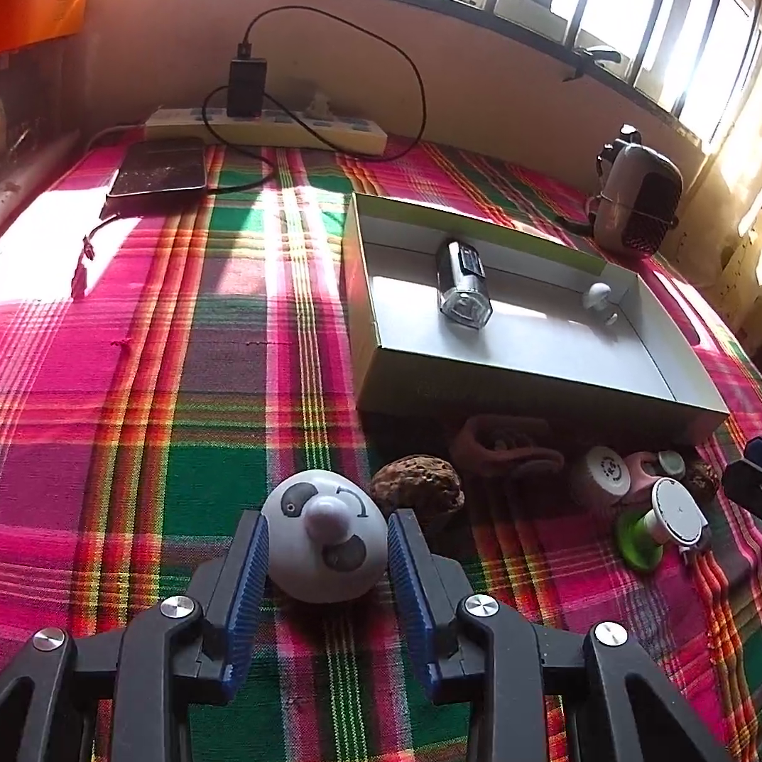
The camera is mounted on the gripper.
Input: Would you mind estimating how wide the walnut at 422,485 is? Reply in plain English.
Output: To fit around the walnut at 422,485, the fingers should spread 27 millimetres.
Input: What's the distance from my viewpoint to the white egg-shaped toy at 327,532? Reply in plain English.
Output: The white egg-shaped toy at 327,532 has a depth from the camera of 124 millimetres.
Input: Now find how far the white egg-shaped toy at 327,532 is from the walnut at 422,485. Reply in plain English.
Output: Straight-line distance, the walnut at 422,485 to the white egg-shaped toy at 327,532: 34 millimetres.
